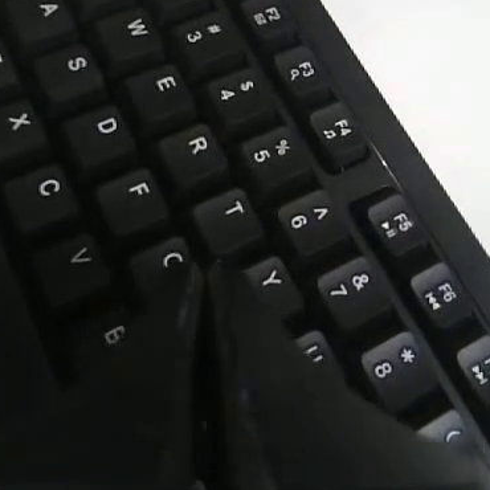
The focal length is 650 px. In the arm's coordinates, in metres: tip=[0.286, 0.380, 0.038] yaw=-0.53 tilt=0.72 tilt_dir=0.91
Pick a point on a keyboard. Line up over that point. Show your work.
Keyboard: pixel (68, 85)
Where the gripper would land: (185, 354)
Gap right in the image: about -0.031 m
Gap up in the image: about 0.065 m
Image right, in the arm's axes = (cos(yaw), sin(yaw)) = (cos(-0.53), sin(-0.53)) = (0.863, -0.506)
Image up, in the arm's axes = (-sin(yaw), cos(yaw)) = (0.506, 0.863)
Move = gap right * image right + gap up * image up = -0.031 * (0.863, -0.506) + 0.065 * (0.506, 0.863) = (0.006, 0.072) m
Target = tip + move = (0.286, 0.380) + (0.006, 0.072) = (0.292, 0.452) m
Distance to move = sqrt(0.006^2 + 0.072^2) = 0.072 m
Lined up to begin with (within 0.02 m)? 0.072 >= 0.02, so no
